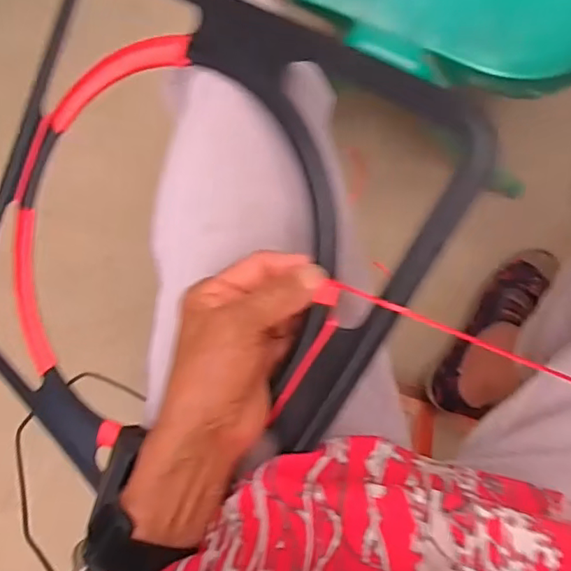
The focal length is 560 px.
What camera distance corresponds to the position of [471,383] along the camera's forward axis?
2.082ft

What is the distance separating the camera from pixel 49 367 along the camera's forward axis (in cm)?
42.0

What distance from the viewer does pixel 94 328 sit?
2.525ft

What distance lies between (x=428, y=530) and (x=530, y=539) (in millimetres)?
44

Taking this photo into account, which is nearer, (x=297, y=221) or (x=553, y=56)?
(x=297, y=221)

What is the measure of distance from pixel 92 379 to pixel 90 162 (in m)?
0.289

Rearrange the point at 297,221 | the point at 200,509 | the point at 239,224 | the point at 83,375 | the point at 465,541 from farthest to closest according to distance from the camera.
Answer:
the point at 83,375, the point at 239,224, the point at 297,221, the point at 200,509, the point at 465,541

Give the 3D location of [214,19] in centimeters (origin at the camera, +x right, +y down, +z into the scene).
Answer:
(-4.3, -16.1, 33.9)

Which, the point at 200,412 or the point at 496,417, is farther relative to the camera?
the point at 496,417

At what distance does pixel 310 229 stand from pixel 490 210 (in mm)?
507

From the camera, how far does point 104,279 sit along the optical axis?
30.90 inches

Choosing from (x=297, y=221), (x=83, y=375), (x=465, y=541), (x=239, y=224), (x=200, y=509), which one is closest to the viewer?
(x=465, y=541)

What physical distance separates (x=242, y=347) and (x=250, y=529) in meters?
0.100

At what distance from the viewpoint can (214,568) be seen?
0.262m

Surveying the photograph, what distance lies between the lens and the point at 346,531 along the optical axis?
281 millimetres

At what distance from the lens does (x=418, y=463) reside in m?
0.350

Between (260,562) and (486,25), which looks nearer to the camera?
(260,562)

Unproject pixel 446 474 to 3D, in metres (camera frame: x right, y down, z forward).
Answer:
(0.096, 0.114, 0.339)

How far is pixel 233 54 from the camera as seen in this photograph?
339mm

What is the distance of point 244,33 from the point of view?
1.102 ft

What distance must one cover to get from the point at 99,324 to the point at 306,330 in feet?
1.783

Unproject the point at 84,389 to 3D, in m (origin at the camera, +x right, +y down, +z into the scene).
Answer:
(-0.255, 0.132, 0.694)

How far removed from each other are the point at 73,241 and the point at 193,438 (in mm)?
548
